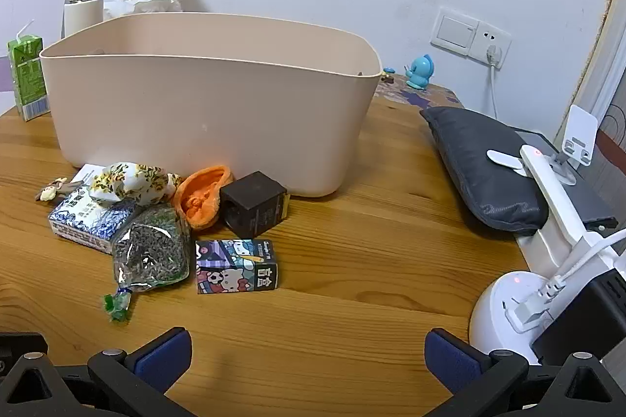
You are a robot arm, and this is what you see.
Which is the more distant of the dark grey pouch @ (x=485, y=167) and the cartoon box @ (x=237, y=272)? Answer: the dark grey pouch
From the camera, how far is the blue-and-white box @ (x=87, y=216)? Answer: about 8.9in
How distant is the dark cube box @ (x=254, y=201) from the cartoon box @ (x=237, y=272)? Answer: about 2.2in
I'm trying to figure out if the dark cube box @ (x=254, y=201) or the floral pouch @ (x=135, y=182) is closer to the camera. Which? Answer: the floral pouch
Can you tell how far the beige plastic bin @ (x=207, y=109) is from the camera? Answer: about 9.4in
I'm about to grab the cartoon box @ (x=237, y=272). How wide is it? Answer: about 1.3in
